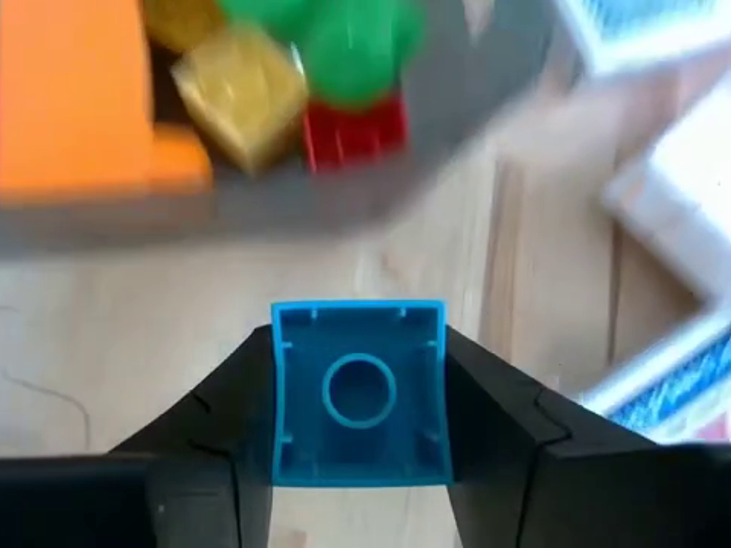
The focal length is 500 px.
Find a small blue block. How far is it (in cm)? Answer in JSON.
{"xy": [361, 419], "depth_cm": 9.8}
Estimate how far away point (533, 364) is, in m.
0.177
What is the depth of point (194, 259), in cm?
18.1
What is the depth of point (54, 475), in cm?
3.6
